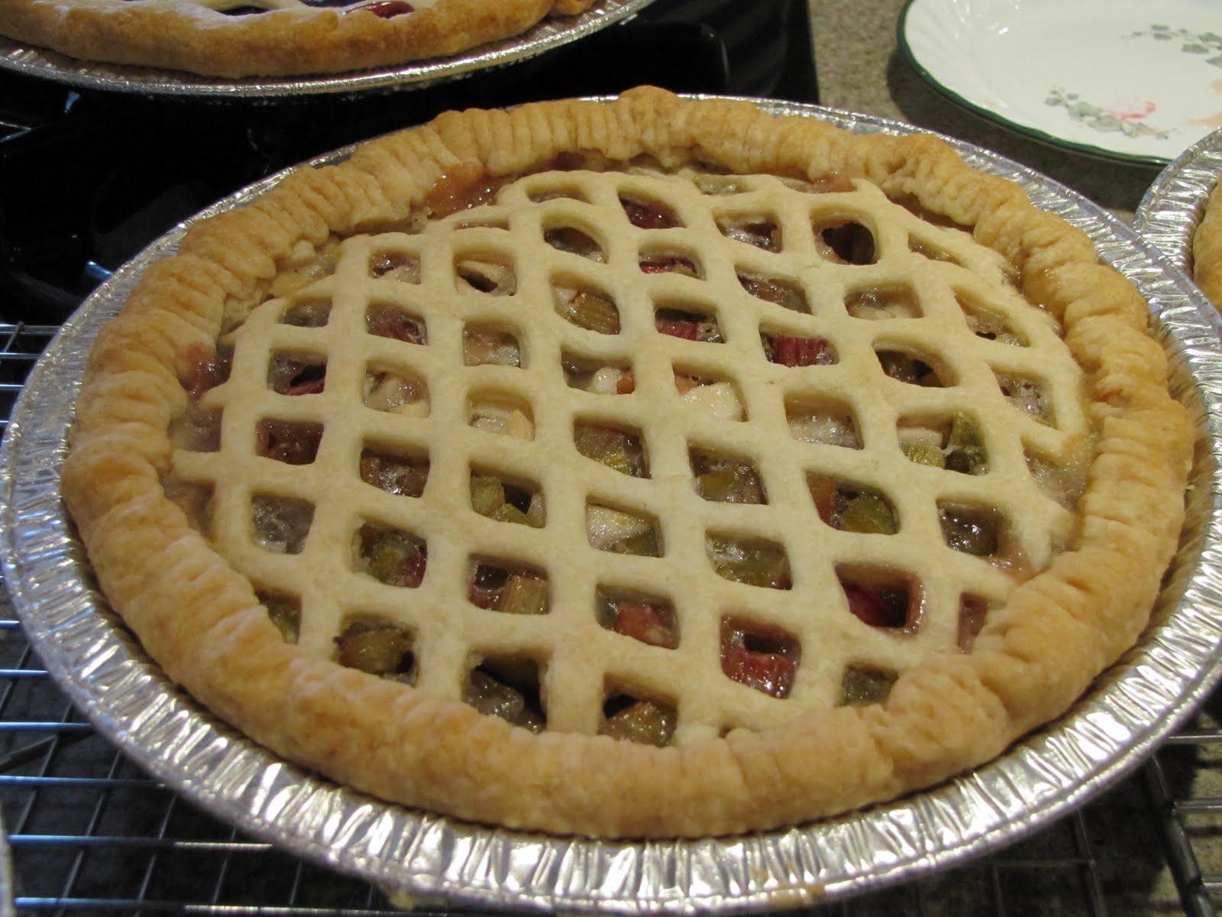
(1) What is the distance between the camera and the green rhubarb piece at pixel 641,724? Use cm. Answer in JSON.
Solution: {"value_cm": 28}
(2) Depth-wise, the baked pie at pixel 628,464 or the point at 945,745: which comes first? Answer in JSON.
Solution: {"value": "point at 945,745"}
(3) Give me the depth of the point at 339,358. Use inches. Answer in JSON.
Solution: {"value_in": 13}
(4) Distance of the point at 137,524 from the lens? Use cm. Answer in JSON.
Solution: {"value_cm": 30}
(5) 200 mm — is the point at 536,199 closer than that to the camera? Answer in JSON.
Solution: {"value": false}
